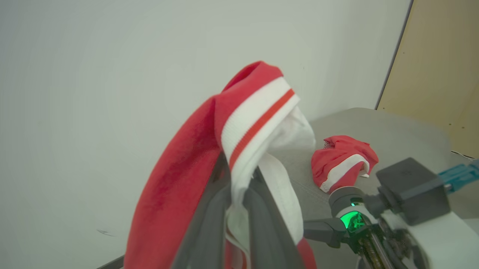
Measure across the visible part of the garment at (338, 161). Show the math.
True size ~ 17.4 cm
Edges: (312, 171), (373, 150)
Size in the image = sqrt((373 - 312)**2 + (171 - 150)**2) = 65 px
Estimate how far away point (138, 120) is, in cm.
43.0
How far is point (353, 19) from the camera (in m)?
0.89
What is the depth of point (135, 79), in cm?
39.6
